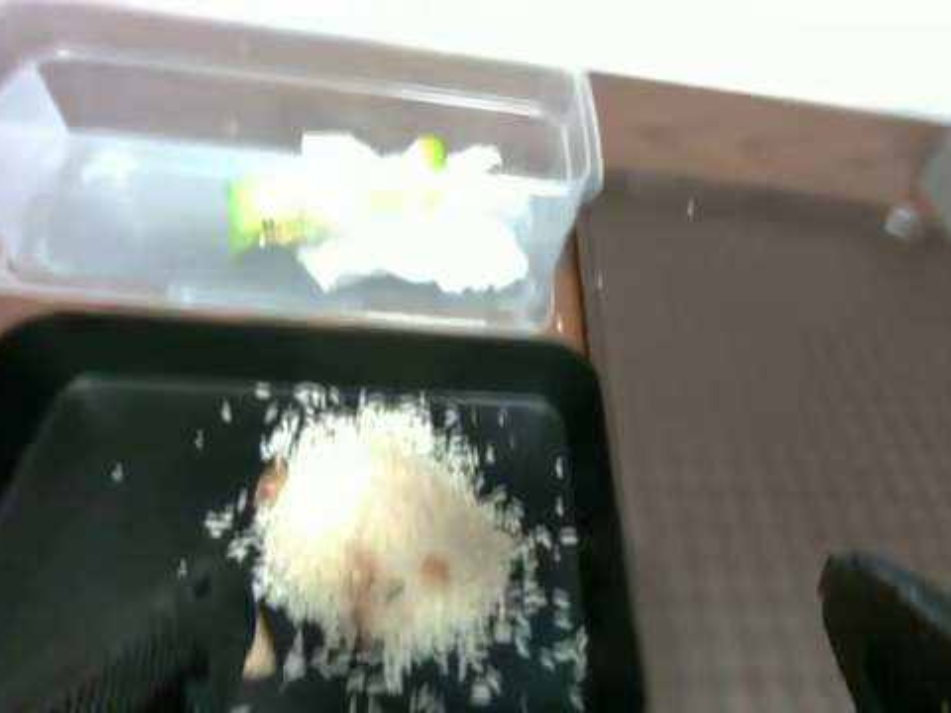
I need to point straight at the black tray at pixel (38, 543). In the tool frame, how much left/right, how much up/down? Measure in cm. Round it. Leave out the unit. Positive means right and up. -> [-20, -11]
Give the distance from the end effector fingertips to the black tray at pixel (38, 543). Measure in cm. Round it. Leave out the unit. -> 26
